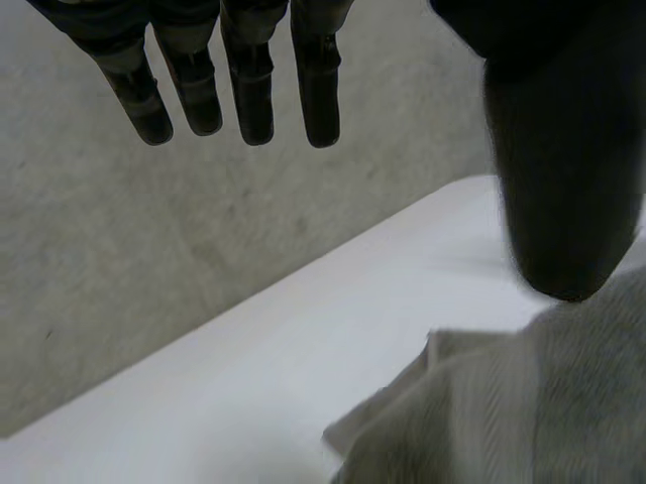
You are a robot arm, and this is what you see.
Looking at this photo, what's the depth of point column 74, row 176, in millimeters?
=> 546
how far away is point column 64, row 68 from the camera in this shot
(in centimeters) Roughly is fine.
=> 53
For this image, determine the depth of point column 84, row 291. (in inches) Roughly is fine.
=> 22
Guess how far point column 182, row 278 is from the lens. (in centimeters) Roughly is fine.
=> 63
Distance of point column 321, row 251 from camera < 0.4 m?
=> no
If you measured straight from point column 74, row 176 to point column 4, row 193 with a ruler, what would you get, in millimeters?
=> 81
